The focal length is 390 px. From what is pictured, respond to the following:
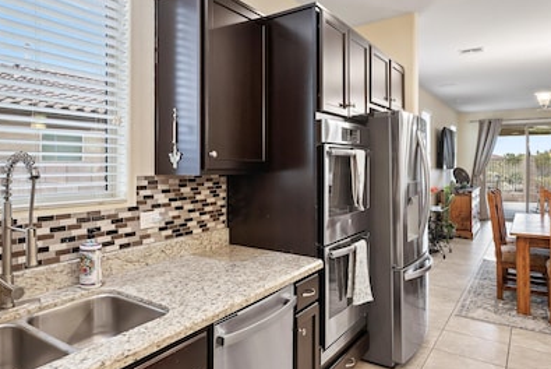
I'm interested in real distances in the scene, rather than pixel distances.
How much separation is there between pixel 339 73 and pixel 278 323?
4.78ft

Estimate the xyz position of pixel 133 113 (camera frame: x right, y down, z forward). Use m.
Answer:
(-0.71, -0.35, 1.84)

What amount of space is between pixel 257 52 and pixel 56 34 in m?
1.07

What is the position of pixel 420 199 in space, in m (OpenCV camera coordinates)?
(1.01, 0.09, 3.05)

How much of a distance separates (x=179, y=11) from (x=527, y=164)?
10058 mm

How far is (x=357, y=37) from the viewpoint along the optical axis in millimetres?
2660

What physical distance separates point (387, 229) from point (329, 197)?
673 mm

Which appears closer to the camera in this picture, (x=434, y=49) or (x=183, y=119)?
(x=183, y=119)

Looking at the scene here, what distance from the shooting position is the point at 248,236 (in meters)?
2.38

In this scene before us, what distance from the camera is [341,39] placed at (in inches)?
95.1

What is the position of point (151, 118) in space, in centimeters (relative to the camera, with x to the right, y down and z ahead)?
(-65, -34, 194)

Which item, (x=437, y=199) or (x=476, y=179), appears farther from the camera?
(x=476, y=179)

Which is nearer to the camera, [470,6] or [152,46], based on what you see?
[152,46]

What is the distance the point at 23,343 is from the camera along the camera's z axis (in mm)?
1205

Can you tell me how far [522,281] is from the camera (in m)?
3.93

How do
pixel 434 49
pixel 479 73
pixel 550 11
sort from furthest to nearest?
1. pixel 479 73
2. pixel 434 49
3. pixel 550 11

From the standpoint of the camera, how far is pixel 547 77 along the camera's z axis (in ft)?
21.5

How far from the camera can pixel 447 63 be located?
545 centimetres

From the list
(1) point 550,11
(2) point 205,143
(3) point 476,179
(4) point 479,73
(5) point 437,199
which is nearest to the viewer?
(2) point 205,143

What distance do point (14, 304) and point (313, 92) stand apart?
1681 mm

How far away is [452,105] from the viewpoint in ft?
30.8

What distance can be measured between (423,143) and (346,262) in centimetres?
120

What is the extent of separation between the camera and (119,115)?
1.79 metres
